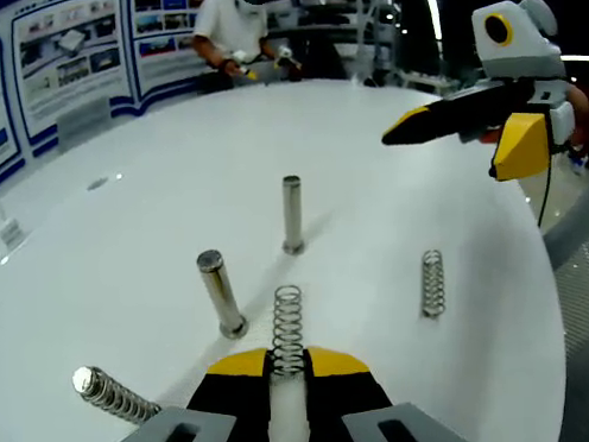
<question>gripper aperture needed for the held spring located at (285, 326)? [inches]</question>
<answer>0.7 inches</answer>
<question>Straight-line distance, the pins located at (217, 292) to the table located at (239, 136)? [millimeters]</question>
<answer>381 millimeters</answer>
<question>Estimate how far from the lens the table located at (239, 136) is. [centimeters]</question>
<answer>43.2 centimeters</answer>
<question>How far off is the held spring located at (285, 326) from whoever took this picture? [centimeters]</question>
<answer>14.1 centimeters</answer>
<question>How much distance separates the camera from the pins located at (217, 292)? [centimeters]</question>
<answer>11.2 centimeters</answer>
